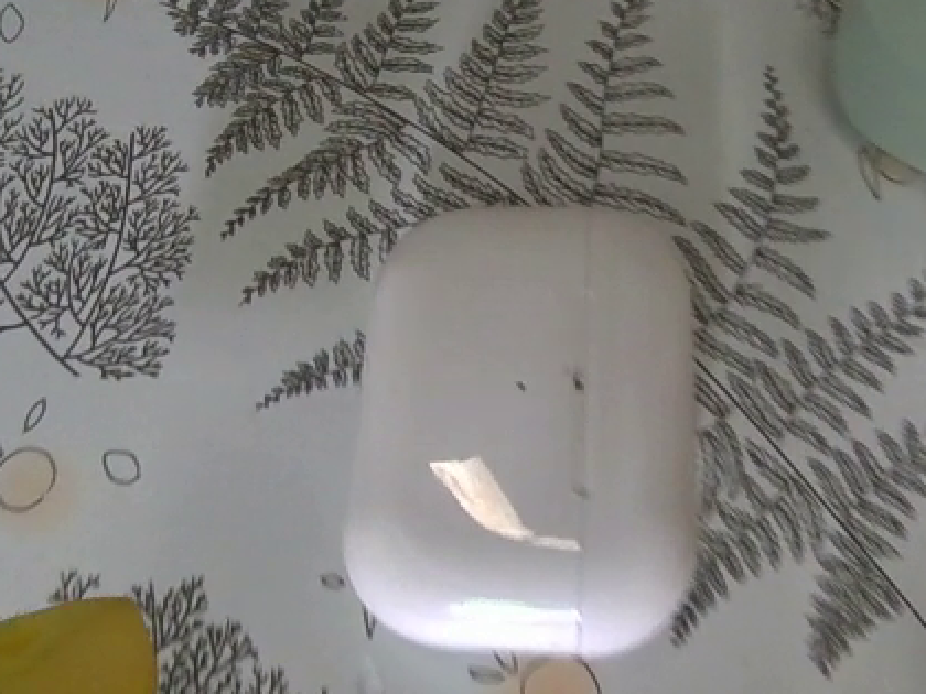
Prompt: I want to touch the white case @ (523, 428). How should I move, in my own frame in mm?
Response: 5 mm left, then 10 mm up, then 26 mm forward

